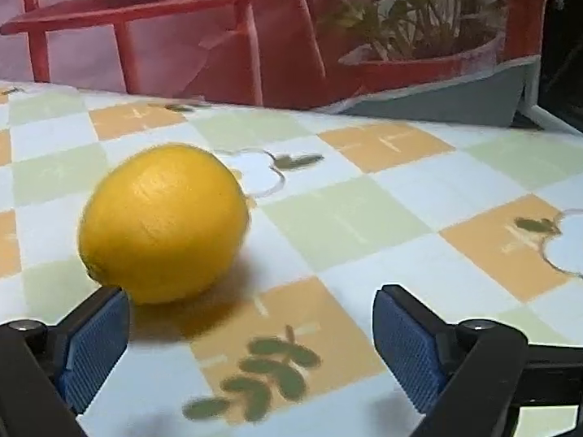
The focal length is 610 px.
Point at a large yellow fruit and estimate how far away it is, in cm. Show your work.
Location: (162, 228)
Endpoints: (97, 187), (234, 259)
Apparent size = √((234 - 97)² + (259 - 187)²) = 155 px
Physical size ≈ 5.5 cm
Distance from the camera = focal length × physical size / apparent size = 610 × 5.5 / 155 = 21.6 cm
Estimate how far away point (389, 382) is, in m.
0.176
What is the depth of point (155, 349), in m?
0.202
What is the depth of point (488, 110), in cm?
115.1
